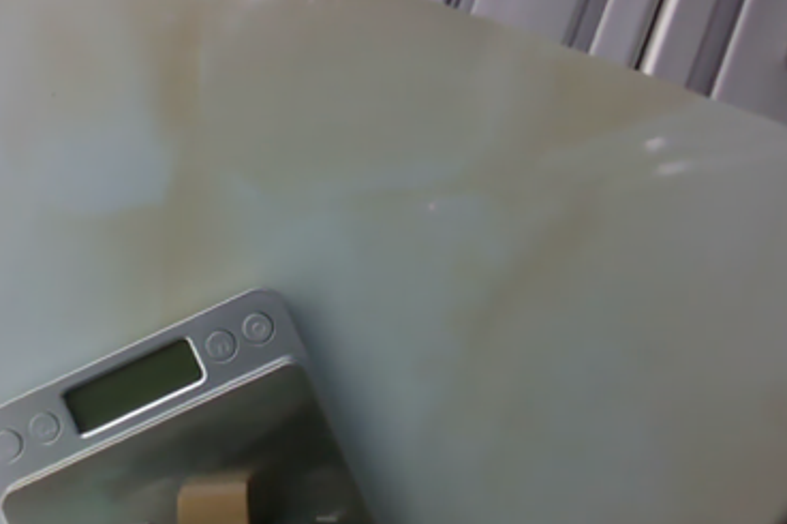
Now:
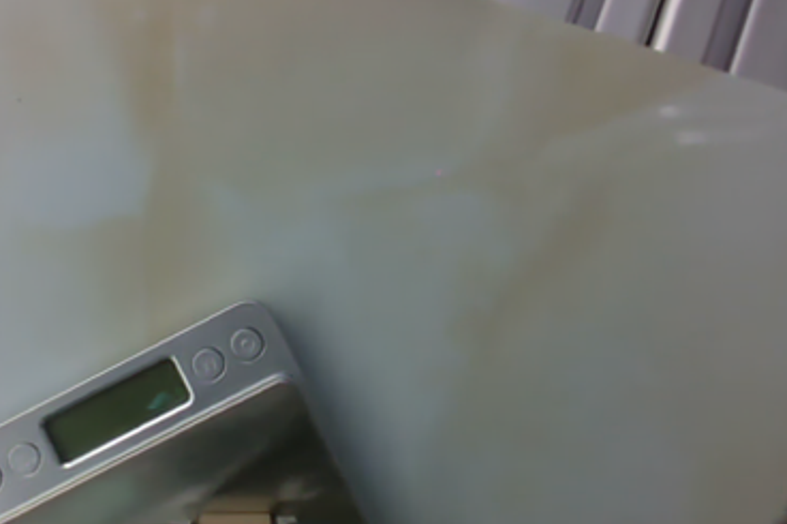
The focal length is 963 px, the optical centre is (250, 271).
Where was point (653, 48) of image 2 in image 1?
[641, 71]
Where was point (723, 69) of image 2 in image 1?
[705, 93]
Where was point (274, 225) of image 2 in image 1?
[287, 219]
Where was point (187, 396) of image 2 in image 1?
[200, 374]
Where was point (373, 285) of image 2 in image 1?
[377, 279]
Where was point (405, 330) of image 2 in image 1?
[405, 322]
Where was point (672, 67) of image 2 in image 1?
[659, 91]
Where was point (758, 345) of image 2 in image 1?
[731, 348]
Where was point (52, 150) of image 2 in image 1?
[82, 141]
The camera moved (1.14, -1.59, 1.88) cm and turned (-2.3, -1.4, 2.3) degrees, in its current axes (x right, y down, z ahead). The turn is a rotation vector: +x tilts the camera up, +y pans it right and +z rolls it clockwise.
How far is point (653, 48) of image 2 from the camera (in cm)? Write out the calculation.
In image 1: (641, 71)
Lens distortion: small
With the camera's turn undone = (641, 71) rotated by (2.3, 1.4, -2.3) degrees = (663, 12)
Shift in y = 12 - 48 = -36 px
Pixels from centre = 12 - 271 = -259 px
Depth = (focal length * move down - pixels from centre * move ahead) / shift = (963 * (-1.59) - (-259) * 1.88) / (-36) = (-1531.17 - (-486.92)) / (-36) = -1044.25 / (-36) = 29.0 cm
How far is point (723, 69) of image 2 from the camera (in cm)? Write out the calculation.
In image 1: (705, 93)
Lens distortion: small
With the camera's turn undone = (705, 93) rotated by (2.3, 1.4, -2.3) degrees = (730, 31)
Shift in y = 31 - 69 = -38 px
Pixels from centre = 31 - 271 = -240 px
Depth = (focal length * move down - pixels from centre * move ahead) / shift = (963 * (-1.59) - (-240) * 1.88) / (-38) = (-1531.17 - (-451.2)) / (-38) = -1079.97 / (-38) = 28.4 cm
